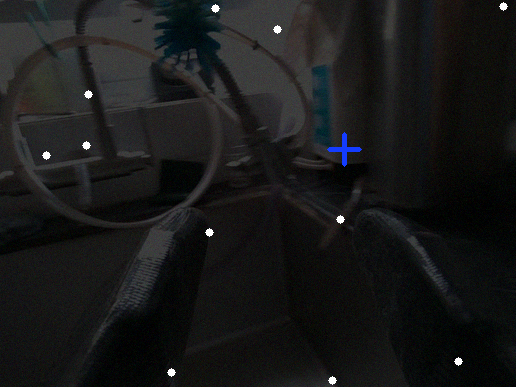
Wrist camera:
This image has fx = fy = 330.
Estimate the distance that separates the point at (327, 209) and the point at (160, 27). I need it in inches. Approx. 9 in
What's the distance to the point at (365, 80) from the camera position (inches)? Approx. 13 in
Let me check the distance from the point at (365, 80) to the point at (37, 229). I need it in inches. Approx. 16 in
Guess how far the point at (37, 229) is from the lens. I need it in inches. Approx. 15 in
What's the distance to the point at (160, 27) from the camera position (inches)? Approx. 10 in
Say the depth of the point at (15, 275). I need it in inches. Approx. 15 in
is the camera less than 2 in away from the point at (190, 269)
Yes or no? No
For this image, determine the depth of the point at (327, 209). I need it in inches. Approx. 14 in
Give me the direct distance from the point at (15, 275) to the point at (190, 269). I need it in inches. Approx. 16 in
